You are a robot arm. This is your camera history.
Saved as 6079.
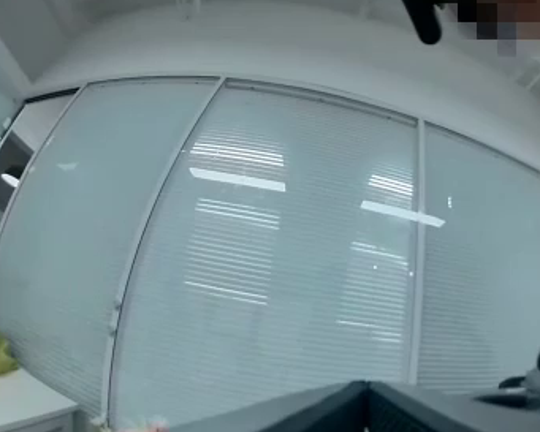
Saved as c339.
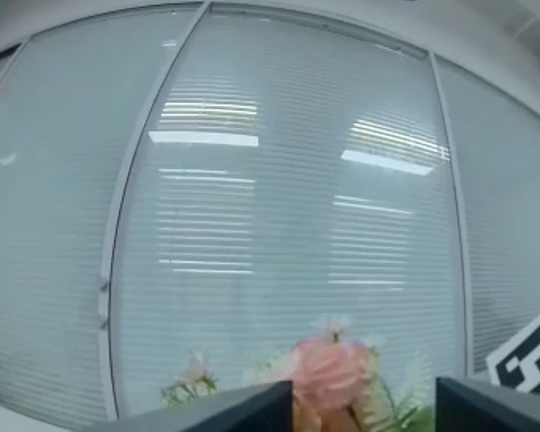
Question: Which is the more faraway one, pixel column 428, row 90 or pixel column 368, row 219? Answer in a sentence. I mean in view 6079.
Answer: Pixel column 428, row 90 is the farther one.

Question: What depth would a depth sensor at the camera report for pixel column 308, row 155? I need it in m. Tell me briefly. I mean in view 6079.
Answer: Roughly 1.130 m from the viewpoint.

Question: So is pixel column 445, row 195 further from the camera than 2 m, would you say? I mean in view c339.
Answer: No.

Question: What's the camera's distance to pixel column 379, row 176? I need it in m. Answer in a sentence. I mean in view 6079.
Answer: I'd estimate 1.039 m.

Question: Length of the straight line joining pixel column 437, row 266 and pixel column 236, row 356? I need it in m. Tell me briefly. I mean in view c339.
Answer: 0.717 m

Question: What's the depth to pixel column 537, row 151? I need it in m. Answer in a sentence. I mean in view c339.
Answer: I'd estimate 0.886 m.

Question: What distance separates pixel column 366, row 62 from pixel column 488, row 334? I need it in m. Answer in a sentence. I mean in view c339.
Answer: The distance is about 1.304 m.

